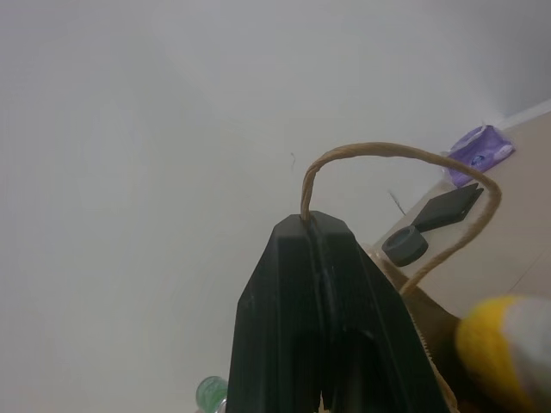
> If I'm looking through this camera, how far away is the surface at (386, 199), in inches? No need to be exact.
Approx. 29 inches
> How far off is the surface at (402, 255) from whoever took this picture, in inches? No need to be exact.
Approx. 21 inches
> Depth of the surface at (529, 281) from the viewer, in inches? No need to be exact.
Approx. 13 inches
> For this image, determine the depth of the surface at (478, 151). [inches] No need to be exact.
Approx. 26 inches
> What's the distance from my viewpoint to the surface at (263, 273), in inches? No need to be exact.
Approx. 3 inches
